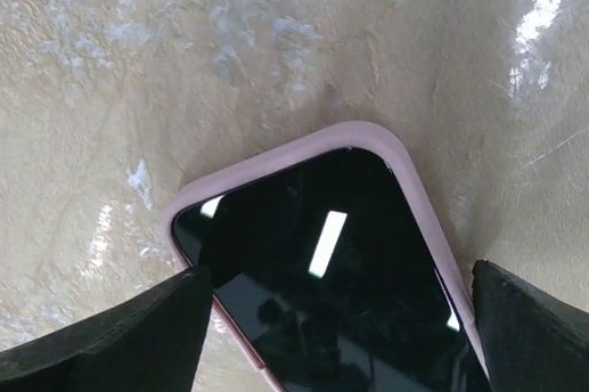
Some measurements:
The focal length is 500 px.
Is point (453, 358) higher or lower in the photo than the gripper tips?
Lower.
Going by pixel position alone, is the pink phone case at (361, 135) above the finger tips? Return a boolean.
True.
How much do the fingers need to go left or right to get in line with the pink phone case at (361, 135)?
Right 0.8 cm.
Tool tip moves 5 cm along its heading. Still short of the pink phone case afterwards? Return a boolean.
False
